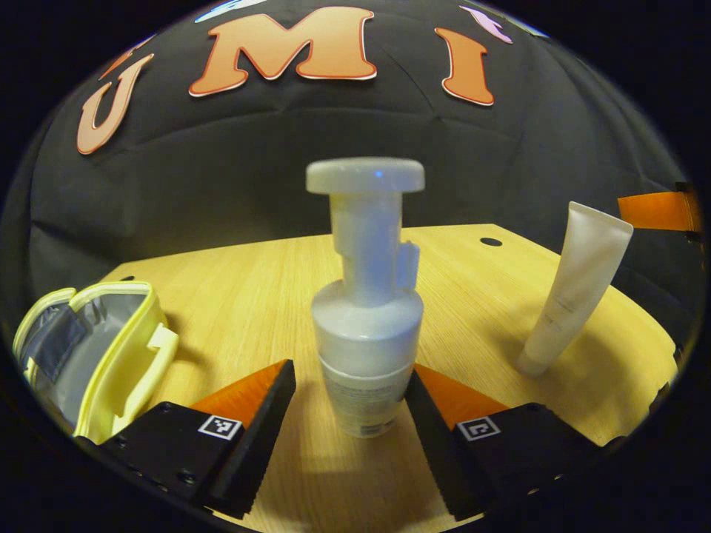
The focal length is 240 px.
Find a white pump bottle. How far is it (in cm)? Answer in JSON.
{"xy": [366, 326], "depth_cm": 8.0}
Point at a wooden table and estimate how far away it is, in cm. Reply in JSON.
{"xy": [246, 296], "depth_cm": 32.8}
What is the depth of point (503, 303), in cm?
27.0
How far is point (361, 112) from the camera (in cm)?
38.2
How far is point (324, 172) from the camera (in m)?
0.06
